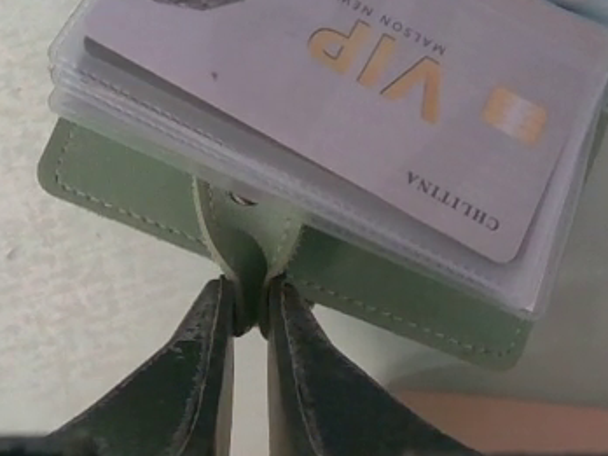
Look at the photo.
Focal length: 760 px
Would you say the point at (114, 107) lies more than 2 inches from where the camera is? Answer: yep
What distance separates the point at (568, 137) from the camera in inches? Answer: 5.5
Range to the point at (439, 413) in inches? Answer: 7.0
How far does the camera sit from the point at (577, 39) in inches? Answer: 5.8
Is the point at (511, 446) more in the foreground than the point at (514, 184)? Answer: nope
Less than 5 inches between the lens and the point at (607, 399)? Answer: nope
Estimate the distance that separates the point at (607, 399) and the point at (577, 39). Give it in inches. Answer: 3.4
